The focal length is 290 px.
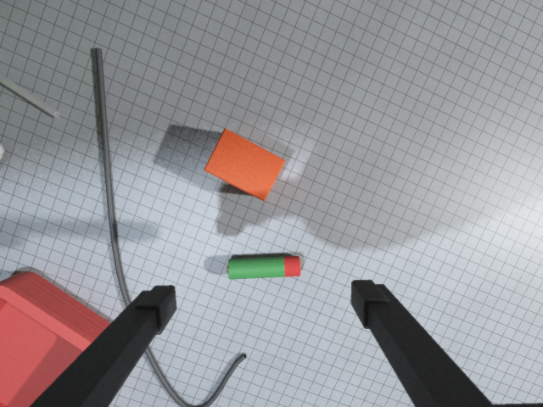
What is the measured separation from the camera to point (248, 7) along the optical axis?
0.630 ft

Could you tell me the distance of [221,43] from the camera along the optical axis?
0.636 ft

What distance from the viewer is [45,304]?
189 mm

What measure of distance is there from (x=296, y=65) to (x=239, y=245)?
0.131 metres

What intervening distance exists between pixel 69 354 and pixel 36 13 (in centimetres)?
23.4

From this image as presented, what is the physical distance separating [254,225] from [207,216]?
0.034 m

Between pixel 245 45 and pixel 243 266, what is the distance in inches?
5.89

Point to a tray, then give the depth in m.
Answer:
(36, 343), 0.208 m

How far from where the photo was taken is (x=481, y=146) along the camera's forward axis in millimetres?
210

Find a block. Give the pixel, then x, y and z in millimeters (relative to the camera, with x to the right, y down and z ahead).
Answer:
(244, 164), at (-16, -23, 175)

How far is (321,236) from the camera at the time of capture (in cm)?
21.2

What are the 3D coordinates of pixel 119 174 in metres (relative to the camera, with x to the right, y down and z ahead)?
(-0.105, -0.020, 0.200)

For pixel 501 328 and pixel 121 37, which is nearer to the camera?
pixel 121 37

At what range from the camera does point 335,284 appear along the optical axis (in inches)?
8.55

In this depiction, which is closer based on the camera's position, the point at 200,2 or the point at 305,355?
the point at 200,2

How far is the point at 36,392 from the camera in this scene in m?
0.213

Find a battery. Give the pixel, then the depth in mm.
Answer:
(264, 267), 199 mm

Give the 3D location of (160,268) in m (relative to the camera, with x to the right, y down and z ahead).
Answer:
(-0.080, 0.047, 0.209)

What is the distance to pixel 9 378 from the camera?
210 millimetres
